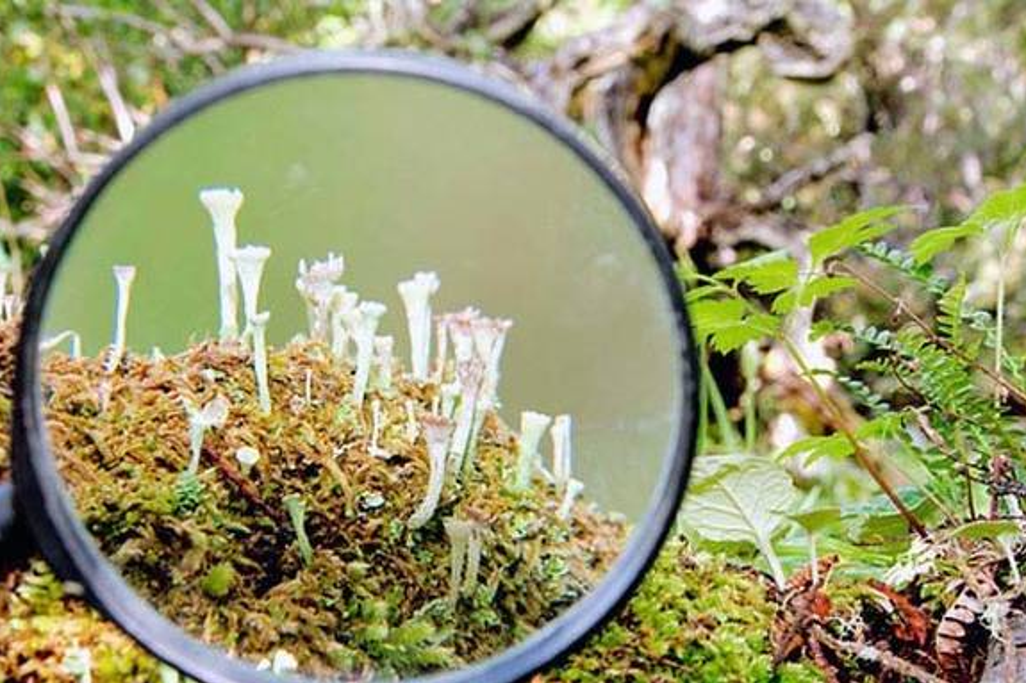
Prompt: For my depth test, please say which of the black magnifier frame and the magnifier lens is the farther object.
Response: magnifier lens

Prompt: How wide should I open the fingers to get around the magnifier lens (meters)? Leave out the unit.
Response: 0.076

